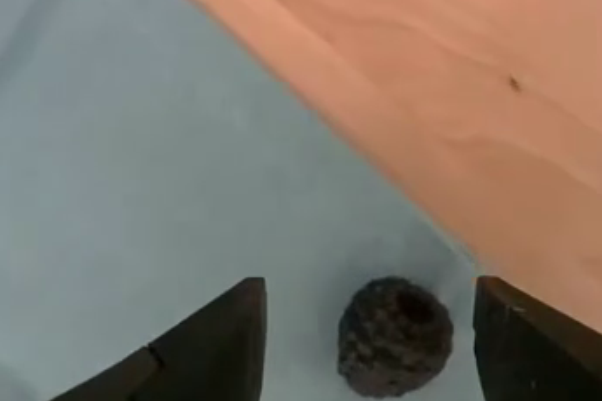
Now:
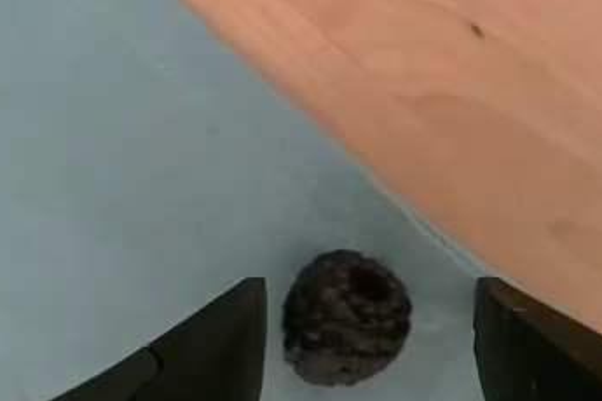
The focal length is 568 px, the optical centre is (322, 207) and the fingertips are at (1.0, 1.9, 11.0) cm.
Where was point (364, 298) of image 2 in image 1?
[410, 320]
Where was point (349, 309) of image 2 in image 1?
[397, 329]
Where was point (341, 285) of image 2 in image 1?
[389, 307]
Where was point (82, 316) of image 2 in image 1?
[157, 328]
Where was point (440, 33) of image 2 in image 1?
[481, 86]
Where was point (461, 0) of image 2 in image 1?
[500, 57]
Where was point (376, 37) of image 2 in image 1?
[424, 89]
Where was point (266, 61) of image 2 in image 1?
[326, 109]
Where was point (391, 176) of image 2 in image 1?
[437, 212]
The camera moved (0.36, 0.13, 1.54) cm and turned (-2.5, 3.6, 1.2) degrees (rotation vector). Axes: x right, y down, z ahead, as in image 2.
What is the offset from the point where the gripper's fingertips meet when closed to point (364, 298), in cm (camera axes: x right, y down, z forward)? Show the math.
Match in image 1: (410, 320)
Lens distortion: small
Without the rotation = (410, 320) rotated by (2.5, -3.6, -1.2) degrees = (375, 292)
Shift in x = 375 - 364 = 11 px
Pixels from centre = 375 - 322 = 53 px
Depth = (focal length · move right - pixels from centre · move ahead) / shift = (568 · 0.36 - 53 · 1.54) / 11 = (204.48 - 81.62) / 11 = 122.86 / 11 = 11.2 cm
Right of the camera = (x - centre x) · depth / focal length = (364 - 322) · 11.2 / 568 = 0.8 cm
Down from the camera = (y - centre y) · depth / focal length = (298 - 207) · 11.2 / 568 = 1.8 cm
From the fingertips = (right, down, depth) - fingertips = (0.8, 1.8, 11.2) - (1.0, 1.9, 11.0) = (-0.2, -0.1, 0.2) cm
Between the fingers? yes
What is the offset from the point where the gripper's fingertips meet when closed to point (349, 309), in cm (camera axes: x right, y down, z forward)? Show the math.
Match in image 1: (397, 329)
Lens distortion: small, but the point shifts too little to triangulate reliably
Depth by eye ≈ 10.5 cm
Right of the camera = (x - centre x) · depth / focal length = (349 - 322) · 10.5 / 568 = 0.5 cm
Down from the camera = (y - centre y) · depth / focal length = (309 - 207) · 10.5 / 568 = 1.9 cm
From the fingertips = (right, down, depth) - fingertips = (0.5, 1.9, 10.5) - (1.0, 1.9, 11.0) = (-0.5, 0.0, -0.5) cm
Between the fingers? yes
